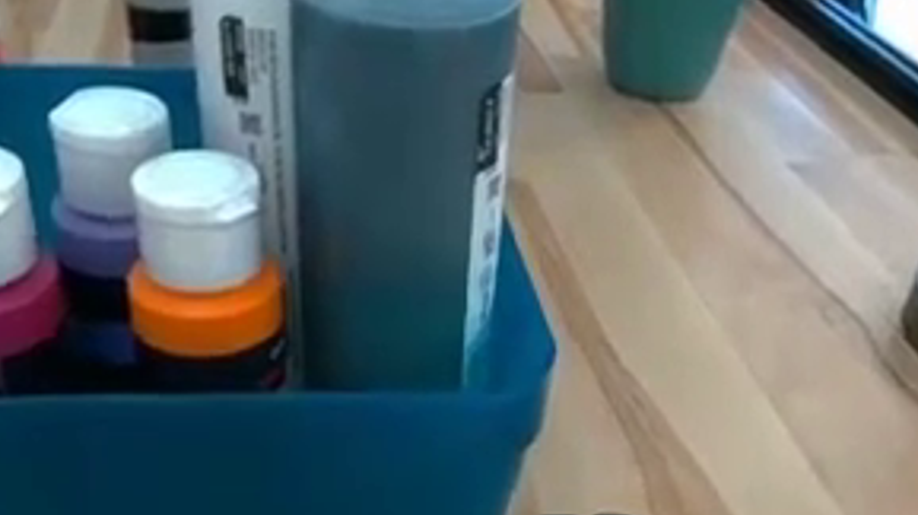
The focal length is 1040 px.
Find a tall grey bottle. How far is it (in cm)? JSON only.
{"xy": [405, 20], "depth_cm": 20.3}
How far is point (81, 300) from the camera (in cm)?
24.3
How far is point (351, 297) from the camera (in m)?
0.242
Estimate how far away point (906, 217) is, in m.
0.465
